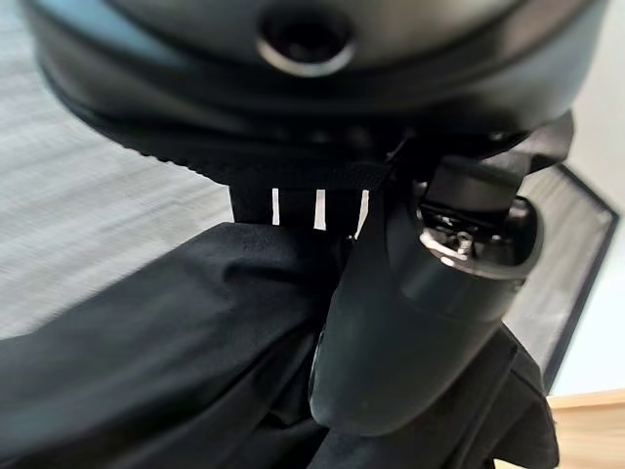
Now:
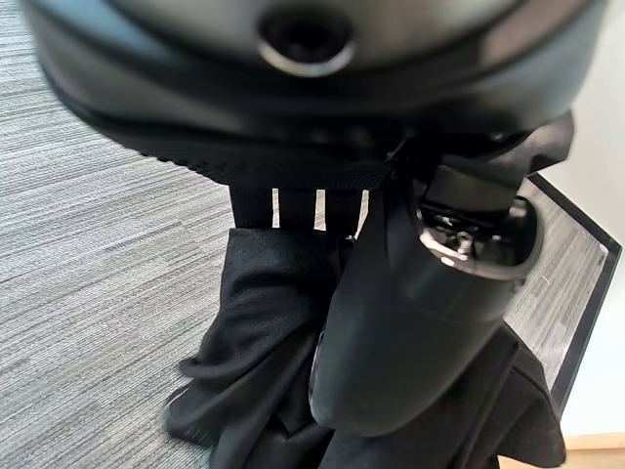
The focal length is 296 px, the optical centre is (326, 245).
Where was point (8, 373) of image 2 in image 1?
hidden
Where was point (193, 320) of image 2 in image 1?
hidden
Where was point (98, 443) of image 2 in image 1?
hidden
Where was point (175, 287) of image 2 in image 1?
hidden
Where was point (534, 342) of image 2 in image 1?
[533, 310]
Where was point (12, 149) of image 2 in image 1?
out of view
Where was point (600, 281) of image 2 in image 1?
[599, 249]
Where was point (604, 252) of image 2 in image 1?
[604, 220]
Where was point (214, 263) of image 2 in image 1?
hidden
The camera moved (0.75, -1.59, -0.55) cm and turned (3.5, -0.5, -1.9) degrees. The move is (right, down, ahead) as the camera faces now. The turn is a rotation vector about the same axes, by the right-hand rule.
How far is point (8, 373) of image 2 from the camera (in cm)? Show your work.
In image 1: hidden, so can't triangulate
Depth by eye: about 43.3 cm
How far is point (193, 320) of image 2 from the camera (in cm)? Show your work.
In image 1: hidden, so can't triangulate
Depth by eye: about 54.0 cm
